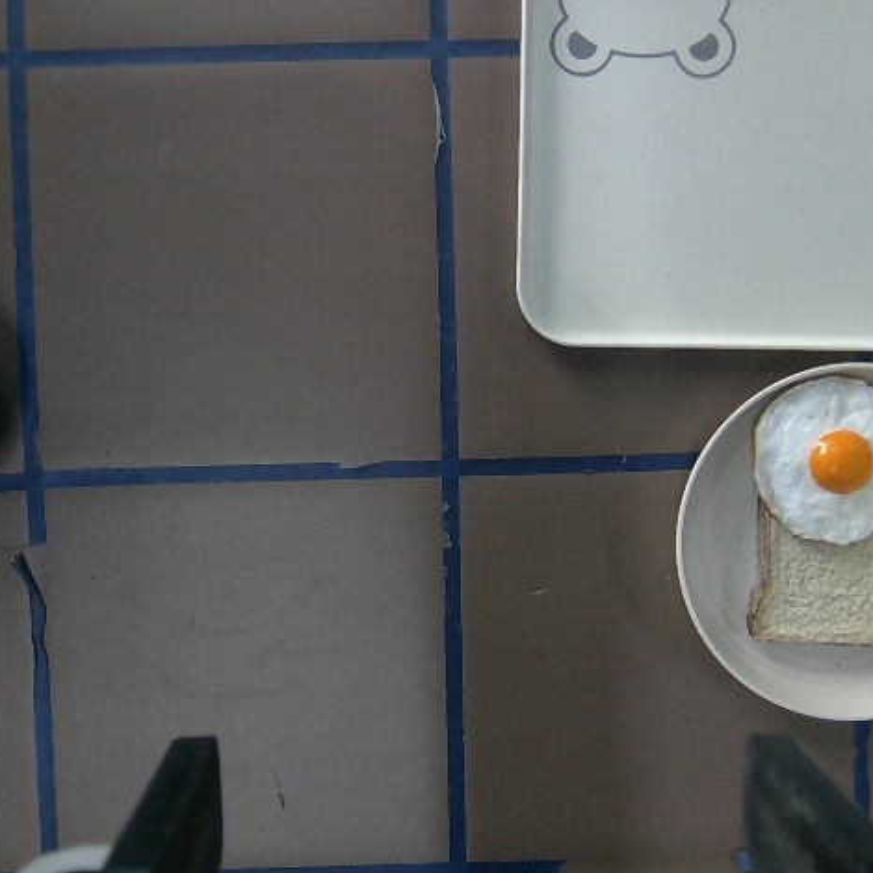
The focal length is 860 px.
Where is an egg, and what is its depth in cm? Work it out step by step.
Location: (834, 441)
Endpoints: (836, 376), (836, 543)
Apparent size = 543 - 376 = 167 px
Real size: about 9.3 cm
Distance from the camera = focal length * real size / apparent size = 860 * 9.3 / 167 = 47.9 cm
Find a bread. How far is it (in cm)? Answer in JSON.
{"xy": [821, 593], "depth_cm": 48.4}
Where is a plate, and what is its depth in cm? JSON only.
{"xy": [838, 682], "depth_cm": 49.5}
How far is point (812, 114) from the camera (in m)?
0.490
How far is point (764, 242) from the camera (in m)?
0.493
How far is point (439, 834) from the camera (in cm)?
50.7
